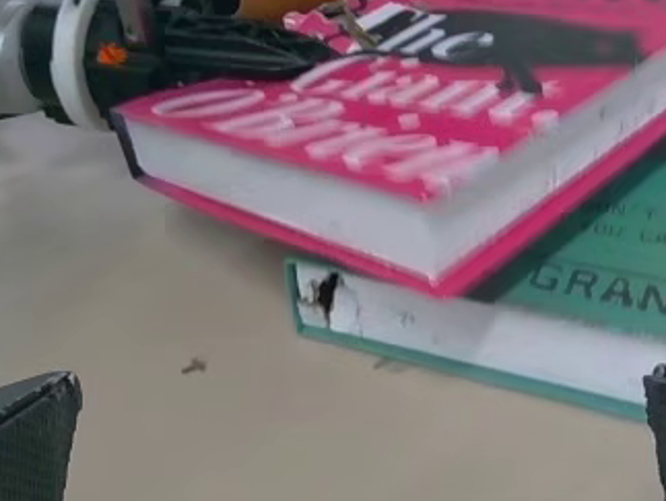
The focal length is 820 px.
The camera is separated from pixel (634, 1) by 313 mm.
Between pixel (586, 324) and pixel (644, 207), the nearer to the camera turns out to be pixel (586, 324).
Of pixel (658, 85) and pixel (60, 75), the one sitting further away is pixel (60, 75).
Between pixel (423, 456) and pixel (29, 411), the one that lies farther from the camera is pixel (423, 456).
